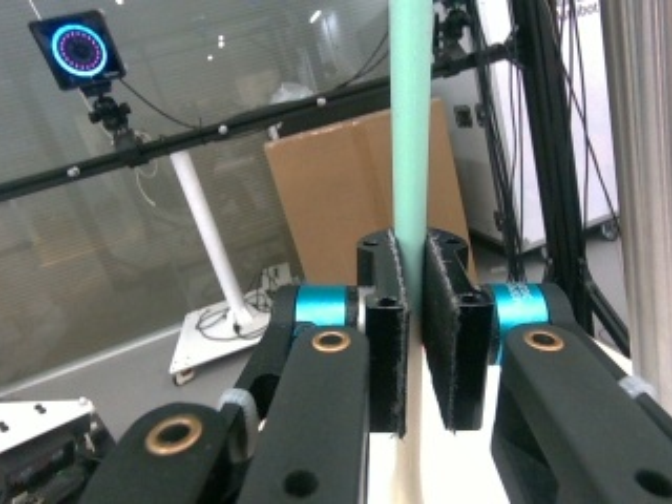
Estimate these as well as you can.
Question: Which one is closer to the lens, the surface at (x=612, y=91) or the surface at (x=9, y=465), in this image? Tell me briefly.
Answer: the surface at (x=612, y=91)

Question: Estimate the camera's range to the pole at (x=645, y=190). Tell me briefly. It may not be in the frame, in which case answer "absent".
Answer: Looks like 14.5 cm.

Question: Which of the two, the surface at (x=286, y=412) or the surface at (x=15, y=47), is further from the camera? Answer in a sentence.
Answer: The surface at (x=15, y=47) lies farther out.

